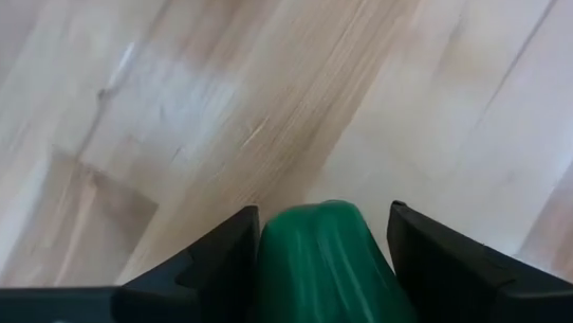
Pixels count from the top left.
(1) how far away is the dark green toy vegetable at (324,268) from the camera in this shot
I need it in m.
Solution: Somewhere near 0.078 meters.
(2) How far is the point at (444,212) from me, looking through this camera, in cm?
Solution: The point at (444,212) sits about 13.1 centimeters away.
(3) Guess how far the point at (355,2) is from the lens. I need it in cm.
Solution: Its depth is about 12.1 centimeters.
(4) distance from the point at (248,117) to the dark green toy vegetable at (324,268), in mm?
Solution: Around 63 millimeters.
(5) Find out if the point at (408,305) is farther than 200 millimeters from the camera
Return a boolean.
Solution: False
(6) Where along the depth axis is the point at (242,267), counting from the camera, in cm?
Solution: Close to 8.3 centimeters.
